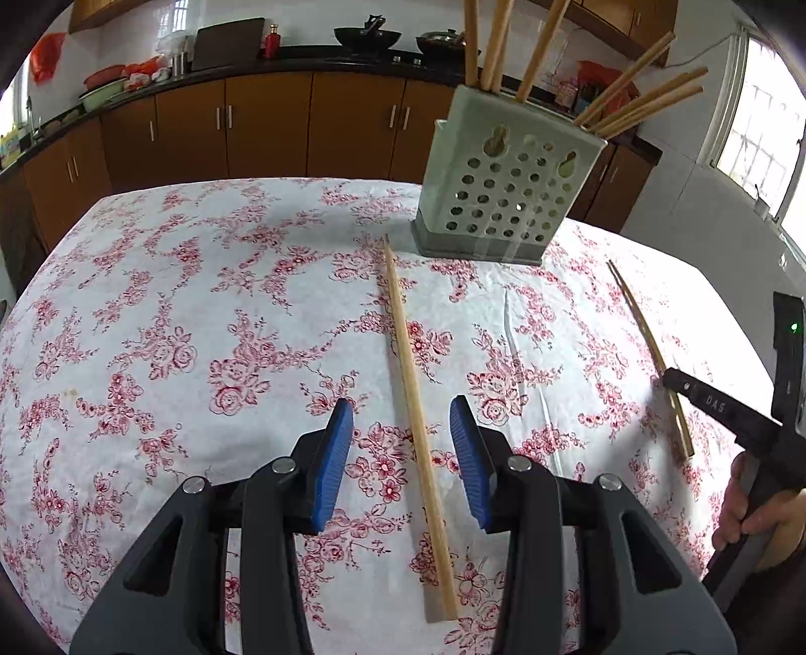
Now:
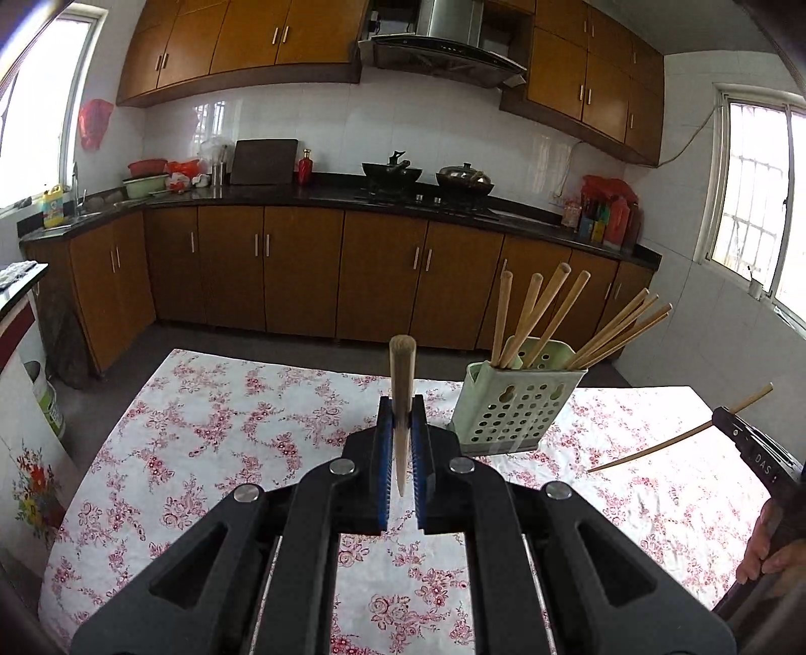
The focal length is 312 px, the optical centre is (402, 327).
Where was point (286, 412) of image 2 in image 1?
[200, 217]
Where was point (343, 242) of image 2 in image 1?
[312, 103]
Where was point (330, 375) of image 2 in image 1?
[265, 179]
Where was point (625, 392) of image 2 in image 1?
[634, 245]
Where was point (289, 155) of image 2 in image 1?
[255, 34]
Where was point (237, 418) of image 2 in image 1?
[141, 236]
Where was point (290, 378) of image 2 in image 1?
[215, 187]
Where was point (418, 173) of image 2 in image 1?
[397, 36]
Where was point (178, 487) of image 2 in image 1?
[58, 327]
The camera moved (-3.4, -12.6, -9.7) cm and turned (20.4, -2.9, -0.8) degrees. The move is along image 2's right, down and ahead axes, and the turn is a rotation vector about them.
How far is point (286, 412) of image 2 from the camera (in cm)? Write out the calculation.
In image 1: (200, 217)
Lens distortion: too large to triangulate
Estimated depth ≈ 37.2 cm
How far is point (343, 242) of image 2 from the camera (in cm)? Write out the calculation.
In image 1: (312, 103)
Lens distortion: too large to triangulate
Estimated depth ≈ 135.6 cm
